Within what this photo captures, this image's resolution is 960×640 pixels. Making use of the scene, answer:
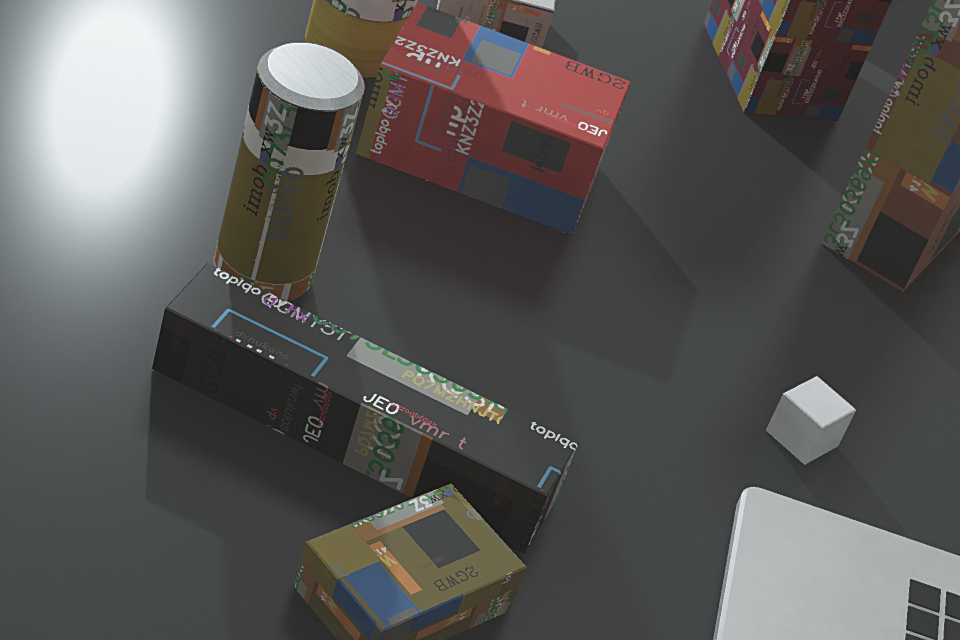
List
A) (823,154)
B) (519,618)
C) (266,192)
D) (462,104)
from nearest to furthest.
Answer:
(519,618) → (266,192) → (462,104) → (823,154)

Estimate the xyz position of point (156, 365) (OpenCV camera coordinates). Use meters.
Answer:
(-0.159, 0.022, 1.077)

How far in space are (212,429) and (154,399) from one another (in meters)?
0.033

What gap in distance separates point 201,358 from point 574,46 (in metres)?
0.433

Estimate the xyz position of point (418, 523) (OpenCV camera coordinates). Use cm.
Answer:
(-2.8, 9.3, 100.3)

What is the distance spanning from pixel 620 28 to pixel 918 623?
51.0 centimetres

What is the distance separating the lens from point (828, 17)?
1.349m

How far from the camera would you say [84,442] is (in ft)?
3.386

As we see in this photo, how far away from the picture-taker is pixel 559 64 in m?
1.258

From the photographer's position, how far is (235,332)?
105.3cm

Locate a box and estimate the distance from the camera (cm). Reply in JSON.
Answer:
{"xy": [491, 117], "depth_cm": 121.4}

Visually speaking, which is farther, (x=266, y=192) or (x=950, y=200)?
(x=950, y=200)

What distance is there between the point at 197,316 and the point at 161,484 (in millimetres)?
85

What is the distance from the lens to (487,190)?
1.244 m

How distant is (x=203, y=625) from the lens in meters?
0.968

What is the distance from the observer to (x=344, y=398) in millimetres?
1040

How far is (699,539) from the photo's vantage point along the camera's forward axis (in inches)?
42.87

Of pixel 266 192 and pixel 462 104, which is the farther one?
pixel 462 104
